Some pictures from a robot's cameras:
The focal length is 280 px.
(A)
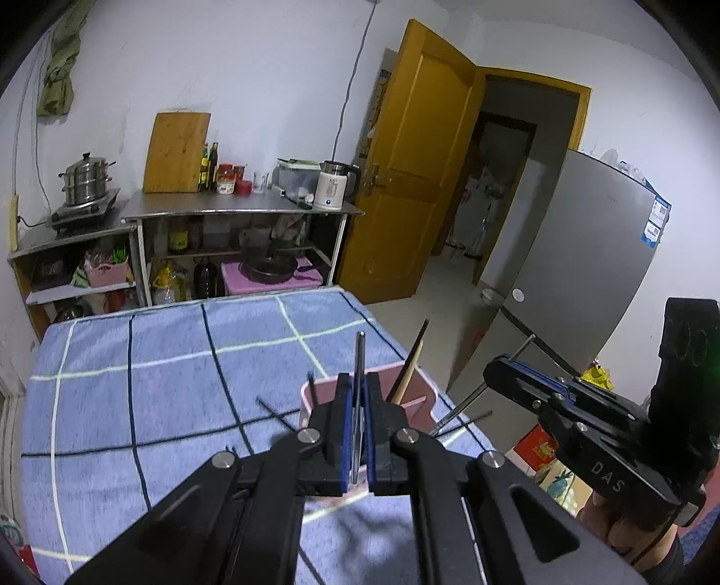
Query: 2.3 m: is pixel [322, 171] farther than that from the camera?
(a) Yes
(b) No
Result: b
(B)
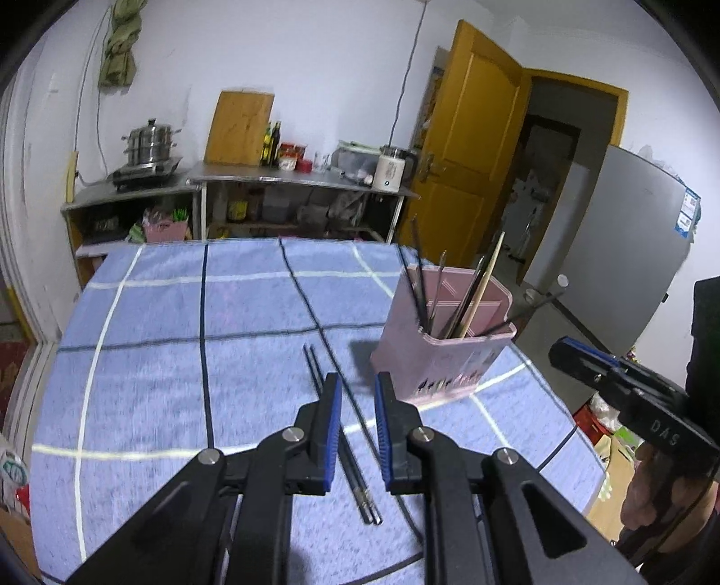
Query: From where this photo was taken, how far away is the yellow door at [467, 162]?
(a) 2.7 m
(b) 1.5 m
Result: b
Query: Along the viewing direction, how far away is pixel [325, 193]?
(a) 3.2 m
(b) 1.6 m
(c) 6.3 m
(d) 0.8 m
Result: b
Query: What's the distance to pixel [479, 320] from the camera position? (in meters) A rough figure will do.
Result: 0.3 m
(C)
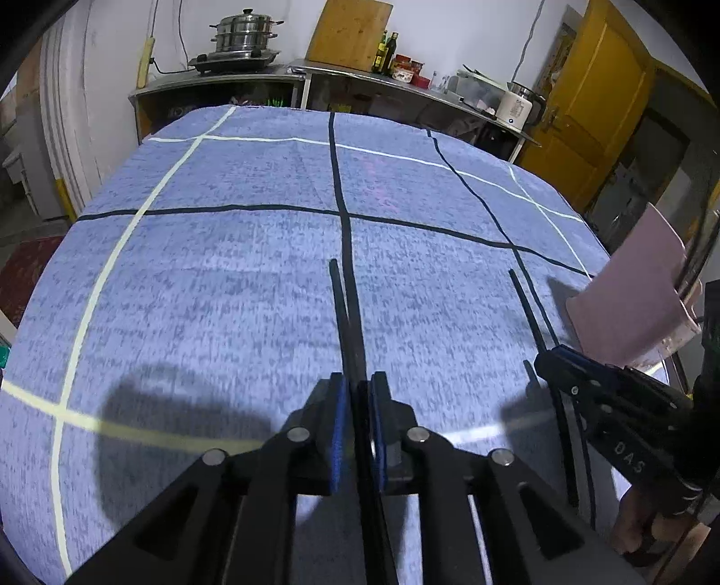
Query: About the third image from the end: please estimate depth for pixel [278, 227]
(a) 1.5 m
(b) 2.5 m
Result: a
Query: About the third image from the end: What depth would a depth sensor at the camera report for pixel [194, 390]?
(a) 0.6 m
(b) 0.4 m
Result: b
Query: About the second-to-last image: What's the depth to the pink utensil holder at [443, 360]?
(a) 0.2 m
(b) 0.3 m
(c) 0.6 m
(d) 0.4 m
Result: b
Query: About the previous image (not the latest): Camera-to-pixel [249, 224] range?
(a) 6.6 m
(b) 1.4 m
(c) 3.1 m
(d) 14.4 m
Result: b
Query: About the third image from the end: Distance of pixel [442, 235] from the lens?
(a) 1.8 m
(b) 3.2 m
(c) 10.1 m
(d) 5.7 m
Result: b
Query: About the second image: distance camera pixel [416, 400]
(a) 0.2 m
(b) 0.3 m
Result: b
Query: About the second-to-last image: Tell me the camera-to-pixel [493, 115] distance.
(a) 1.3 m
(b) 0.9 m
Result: a
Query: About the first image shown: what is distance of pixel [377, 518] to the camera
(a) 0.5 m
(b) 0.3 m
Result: b
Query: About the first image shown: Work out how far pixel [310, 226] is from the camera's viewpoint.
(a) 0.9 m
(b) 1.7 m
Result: b
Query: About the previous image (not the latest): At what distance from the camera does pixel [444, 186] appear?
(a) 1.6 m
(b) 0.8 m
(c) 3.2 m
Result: a
